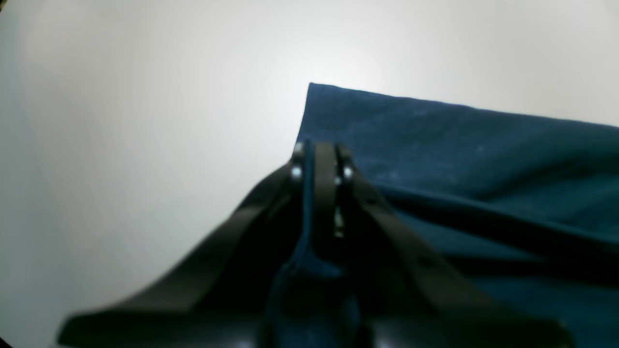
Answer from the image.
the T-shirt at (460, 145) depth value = 16.0 cm
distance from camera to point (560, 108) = 16.7 cm
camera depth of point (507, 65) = 17.9 cm
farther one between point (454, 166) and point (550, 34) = point (550, 34)
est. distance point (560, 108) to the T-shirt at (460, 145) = 7.5 cm
